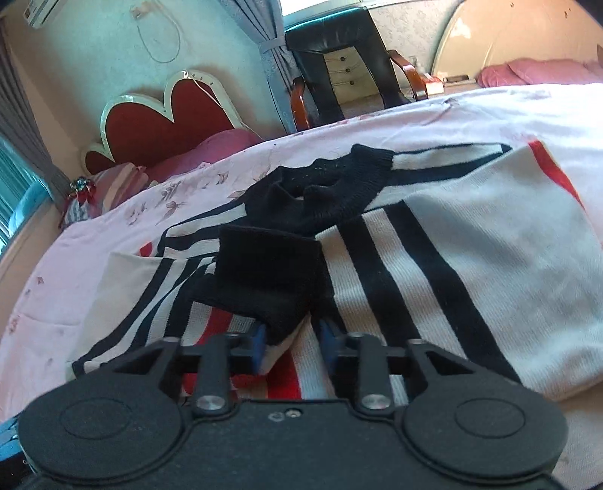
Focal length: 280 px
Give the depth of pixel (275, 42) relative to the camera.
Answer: Approximately 108.2 cm.
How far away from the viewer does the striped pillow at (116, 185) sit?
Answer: Approximately 143.6 cm.
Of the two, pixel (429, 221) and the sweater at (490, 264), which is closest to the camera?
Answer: The sweater at (490, 264).
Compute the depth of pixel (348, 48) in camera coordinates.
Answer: Approximately 106.6 cm.
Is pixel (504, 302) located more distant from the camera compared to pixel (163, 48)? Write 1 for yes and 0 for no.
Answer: 0
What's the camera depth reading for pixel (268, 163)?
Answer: Approximately 35.9 cm.
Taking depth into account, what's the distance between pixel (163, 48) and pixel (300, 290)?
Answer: Approximately 180.7 cm.
